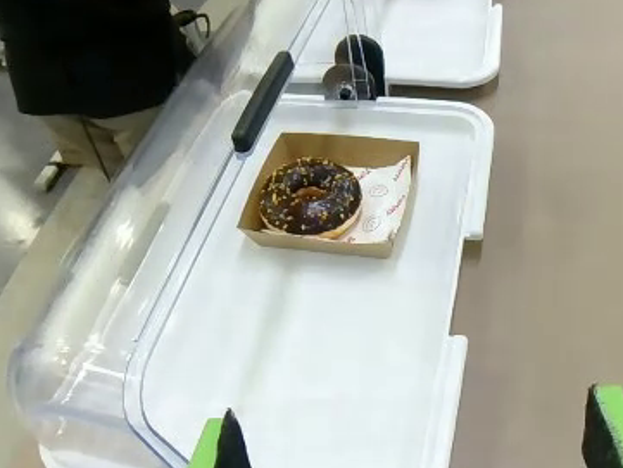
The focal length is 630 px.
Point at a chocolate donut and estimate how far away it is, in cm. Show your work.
Location: (311, 197)
Opposite edges: (261, 191), (360, 203)
Size in pixels = sqrt((360 - 261)**2 + (203 - 191)**2) = 100 px
Real size ~ 9.2 cm
Depth = focal length * real size / size in pixels = 630 * 9.2 / 100 = 58.0 cm
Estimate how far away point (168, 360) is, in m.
0.491
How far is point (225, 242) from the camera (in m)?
0.568
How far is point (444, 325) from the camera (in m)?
0.473
